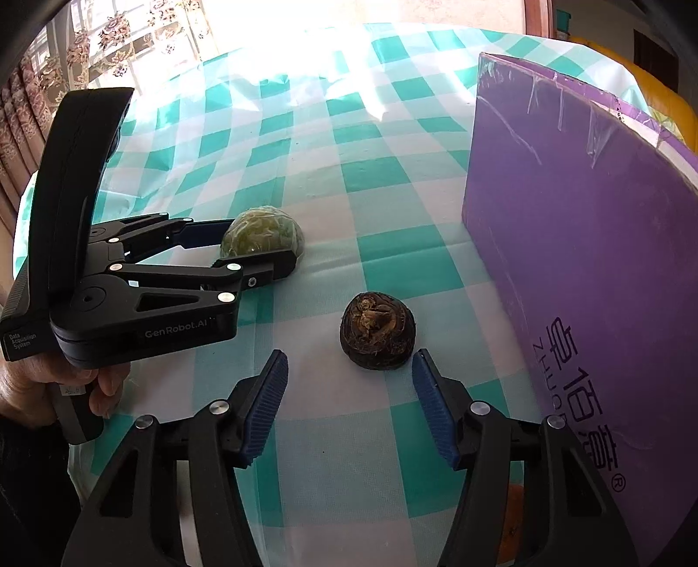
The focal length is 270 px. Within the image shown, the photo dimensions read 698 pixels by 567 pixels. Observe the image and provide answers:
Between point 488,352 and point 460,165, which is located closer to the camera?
point 488,352

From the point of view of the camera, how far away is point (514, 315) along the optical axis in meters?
0.118

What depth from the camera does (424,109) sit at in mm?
316

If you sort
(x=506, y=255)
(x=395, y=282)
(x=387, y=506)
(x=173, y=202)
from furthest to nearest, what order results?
(x=173, y=202) → (x=395, y=282) → (x=506, y=255) → (x=387, y=506)

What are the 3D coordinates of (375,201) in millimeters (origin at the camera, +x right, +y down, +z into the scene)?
(19, -69, 203)

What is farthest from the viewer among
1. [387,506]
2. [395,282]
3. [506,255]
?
[395,282]

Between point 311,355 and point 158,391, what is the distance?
0.110 metres

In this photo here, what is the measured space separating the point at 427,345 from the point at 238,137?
1.383 feet

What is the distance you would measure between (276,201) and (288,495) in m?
0.220

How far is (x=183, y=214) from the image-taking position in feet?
0.823

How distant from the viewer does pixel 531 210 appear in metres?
0.084

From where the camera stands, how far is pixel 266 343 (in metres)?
0.144

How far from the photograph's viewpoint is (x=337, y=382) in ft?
0.414

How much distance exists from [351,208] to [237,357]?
0.442ft

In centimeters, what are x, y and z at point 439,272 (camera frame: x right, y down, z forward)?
(5.3, -1.0, 15.5)

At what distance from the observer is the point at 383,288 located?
154 millimetres

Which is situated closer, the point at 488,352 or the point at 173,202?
the point at 488,352

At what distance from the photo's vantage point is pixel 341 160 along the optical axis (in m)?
0.254

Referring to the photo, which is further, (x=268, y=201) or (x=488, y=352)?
(x=268, y=201)

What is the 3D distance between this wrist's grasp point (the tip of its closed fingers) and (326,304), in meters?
0.040

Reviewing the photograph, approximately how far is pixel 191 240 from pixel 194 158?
30.6 centimetres

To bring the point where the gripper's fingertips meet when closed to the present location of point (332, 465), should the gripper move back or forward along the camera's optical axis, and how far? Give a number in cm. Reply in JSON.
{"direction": "back", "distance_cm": 2.7}

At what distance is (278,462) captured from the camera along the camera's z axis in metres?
0.105

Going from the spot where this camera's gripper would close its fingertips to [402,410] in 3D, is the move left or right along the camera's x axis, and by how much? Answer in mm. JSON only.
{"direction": "right", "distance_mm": 23}

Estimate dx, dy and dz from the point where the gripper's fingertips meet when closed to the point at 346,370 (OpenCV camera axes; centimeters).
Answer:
(-0.3, 0.3, 0.0)

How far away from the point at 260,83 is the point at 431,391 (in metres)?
0.527

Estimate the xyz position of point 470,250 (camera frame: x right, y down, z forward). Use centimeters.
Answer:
(7.8, -2.6, 16.1)
